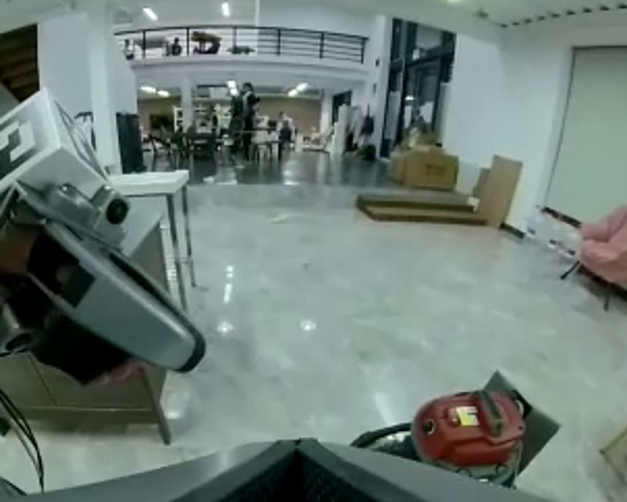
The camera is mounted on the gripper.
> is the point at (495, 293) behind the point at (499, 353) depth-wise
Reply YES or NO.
YES
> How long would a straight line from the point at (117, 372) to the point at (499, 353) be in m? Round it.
2.0 metres
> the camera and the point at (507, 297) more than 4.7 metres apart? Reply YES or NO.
NO
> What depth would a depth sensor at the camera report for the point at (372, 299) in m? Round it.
2.1 metres
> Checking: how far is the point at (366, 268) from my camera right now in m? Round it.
2.6 metres
